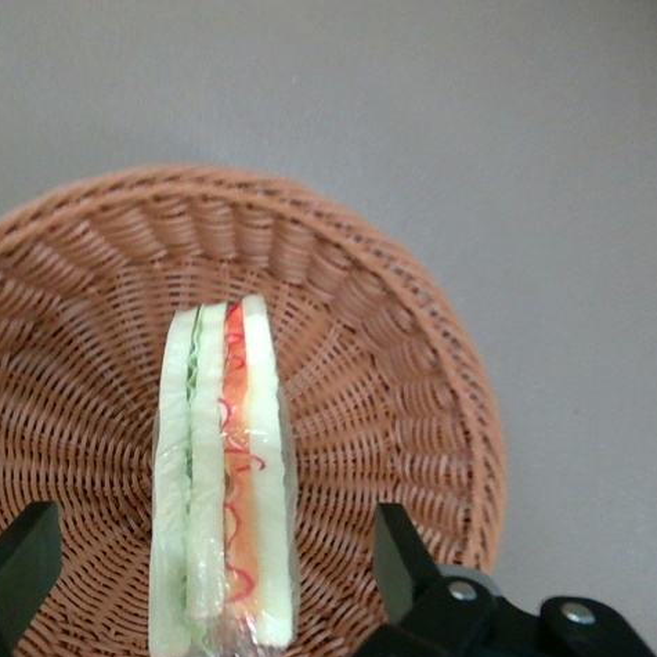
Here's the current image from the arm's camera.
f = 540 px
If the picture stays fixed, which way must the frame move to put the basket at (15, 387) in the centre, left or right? Left.
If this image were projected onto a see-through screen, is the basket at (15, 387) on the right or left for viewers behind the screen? Right.
